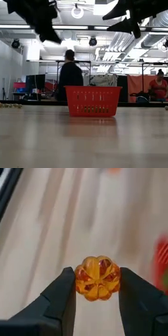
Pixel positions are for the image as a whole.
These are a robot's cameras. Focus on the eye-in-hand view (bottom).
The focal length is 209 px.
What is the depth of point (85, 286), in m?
0.10
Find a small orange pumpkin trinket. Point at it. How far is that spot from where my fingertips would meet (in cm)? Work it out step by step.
Where the fingertips would meet: pixel (96, 279), depth ≈ 11.0 cm
Small orange pumpkin trinket: pixel (97, 279), depth ≈ 10.1 cm
Ahead = object depth - fingertip depth = 10.1 - 11.0 = -0.9 cm
Right of the fingertips ≈ 0.0 cm
Down from the fingertips ≈ -0.2 cm
Total distance = √(ahead² + right² + down²) = √((-0.9)² + 0.0² + (-0.2)²) = 0.9 cm
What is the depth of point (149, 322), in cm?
6.5
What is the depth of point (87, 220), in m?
0.43
